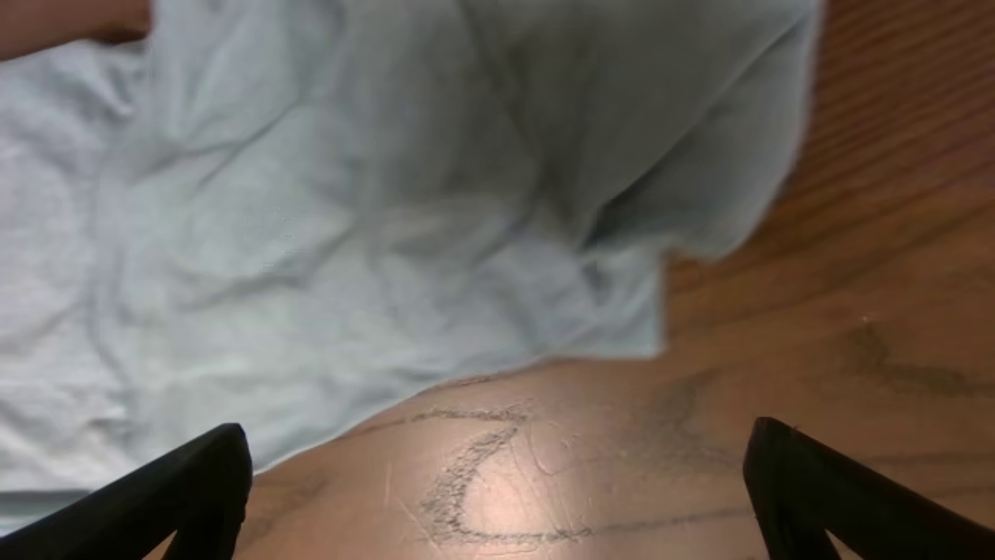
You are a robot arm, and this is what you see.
**how far ahead of the gripper tips is the garment located at x=406, y=179 along its axis
[A] 0.179 m
[B] 0.077 m
[C] 0.117 m
[D] 0.051 m**
C

**Looking at this frame, should the TCP go left to align with the garment located at x=406, y=179?
[A] No
[B] Yes**
B

